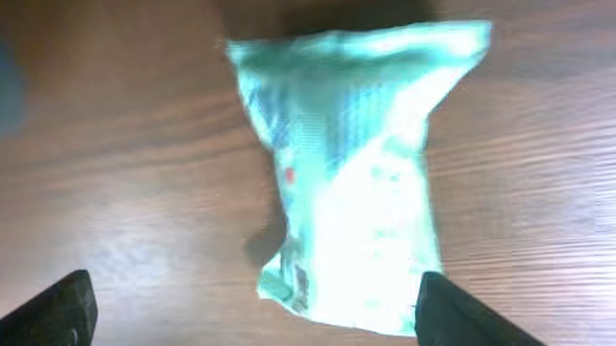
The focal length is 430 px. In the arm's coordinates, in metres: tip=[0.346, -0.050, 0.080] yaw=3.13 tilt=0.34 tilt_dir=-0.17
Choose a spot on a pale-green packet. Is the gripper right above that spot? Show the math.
Pale-green packet: pixel (358, 204)
Where the gripper would land: (310, 187)
Gap right in the picture ≈ 0.015 m
Gap up in the picture ≈ -0.004 m
Picture right, in the arm's axes = (cos(yaw), sin(yaw)) = (cos(3.13), sin(3.13)) = (-1.000, 0.012)
Picture up, in the arm's axes = (-sin(yaw), cos(yaw)) = (-0.012, -1.000)
Move = gap right × picture right + gap up × picture up = 0.015 × (-1.000, 0.012) + (-0.004) × (-0.012, -1.000) = (-0.015, 0.004) m
Goal = tip + move = (0.346, -0.050) + (-0.015, 0.004) = (0.331, -0.046) m
Length of the move = √((-0.015)² + 0.004²) = 0.016 m
Lined up (within 0.02 m)? 0.016 < 0.02, so yes
